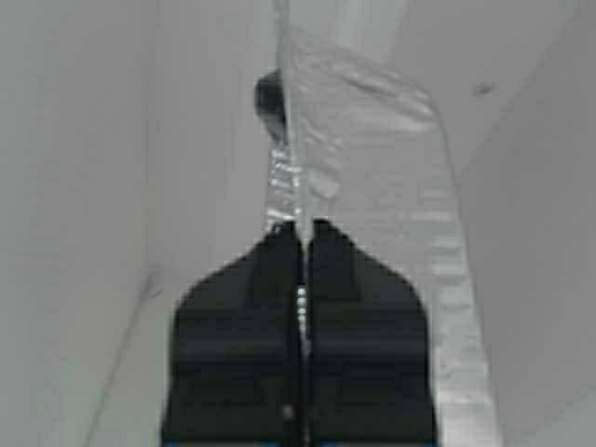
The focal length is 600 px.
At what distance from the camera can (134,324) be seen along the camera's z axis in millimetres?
727

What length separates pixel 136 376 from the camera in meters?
0.693

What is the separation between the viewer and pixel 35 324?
0.427 m

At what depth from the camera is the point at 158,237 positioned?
0.719 m

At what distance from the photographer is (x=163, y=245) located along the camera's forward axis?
728 mm

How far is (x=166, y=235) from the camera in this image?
2.342ft

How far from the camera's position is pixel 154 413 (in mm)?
675

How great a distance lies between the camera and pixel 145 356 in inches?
27.89
